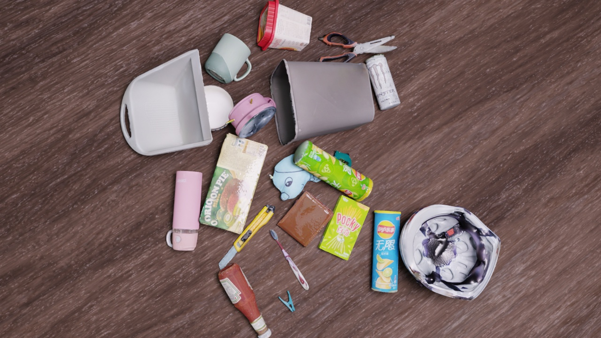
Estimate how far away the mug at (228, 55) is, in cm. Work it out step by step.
Edges: (242, 42), (216, 80)
Actual span parallel to the image plane ≈ 12.3 cm
Span in pixels = √((242 - 216)² + (80 - 42)²) = 46 px
Focal length ≈ 430 px
Depth = focal length × actual span / span in pixels = 430 × 12.3 / 46 = 115.0 cm
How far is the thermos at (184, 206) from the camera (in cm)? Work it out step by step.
Edges: (191, 171), (180, 250)
Actual span parallel to the image plane ≈ 20.4 cm
Span in pixels = √((191 - 180)² + (250 - 171)²) = 80 px
Depth = focal length × actual span / span in pixels = 430 × 20.4 / 80 = 109.7 cm
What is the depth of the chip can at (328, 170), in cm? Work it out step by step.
Edges: (296, 149), (370, 193)
Actual span parallel to the image plane ≈ 22.3 cm
Span in pixels = √((370 - 296)² + (193 - 149)²) = 86 px
Depth = focal length × actual span / span in pixels = 430 × 22.3 / 86 = 111.5 cm
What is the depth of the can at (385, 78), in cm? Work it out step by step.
Edges: (373, 55), (391, 108)
Actual span parallel to the image plane ≈ 15.4 cm
Span in pixels = √((391 - 373)² + (108 - 55)²) = 56 px
Depth = focal length × actual span / span in pixels = 430 × 15.4 / 56 = 118.2 cm
